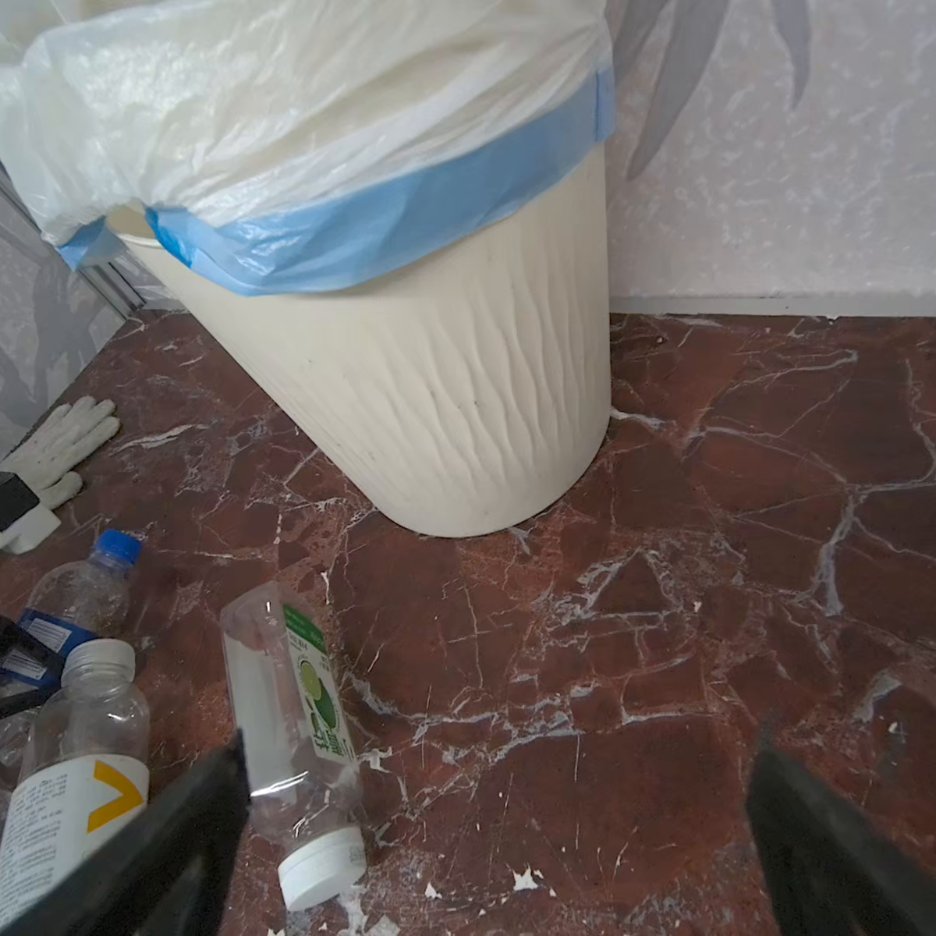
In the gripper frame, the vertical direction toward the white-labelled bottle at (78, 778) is down.
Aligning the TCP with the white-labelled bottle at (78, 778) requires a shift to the left.
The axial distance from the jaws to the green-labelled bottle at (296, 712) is 5.4 inches.
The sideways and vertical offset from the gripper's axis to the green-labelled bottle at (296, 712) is 4.0 inches left and 5.8 inches down.
